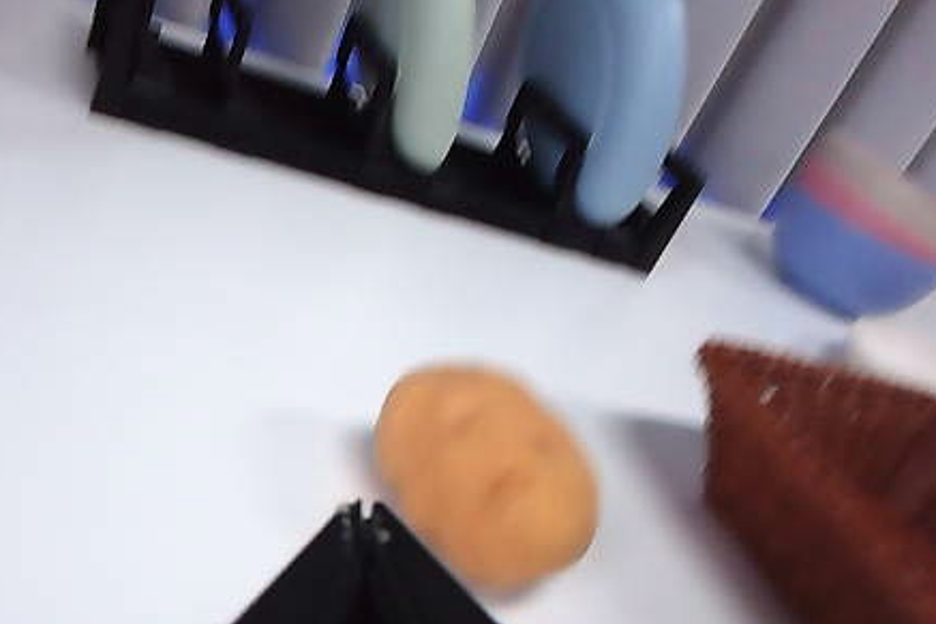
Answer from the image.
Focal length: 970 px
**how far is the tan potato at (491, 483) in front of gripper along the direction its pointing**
approx. 160 millimetres

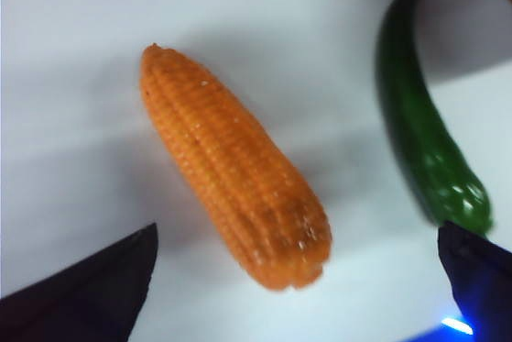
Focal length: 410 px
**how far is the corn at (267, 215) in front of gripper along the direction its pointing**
approx. 43 millimetres

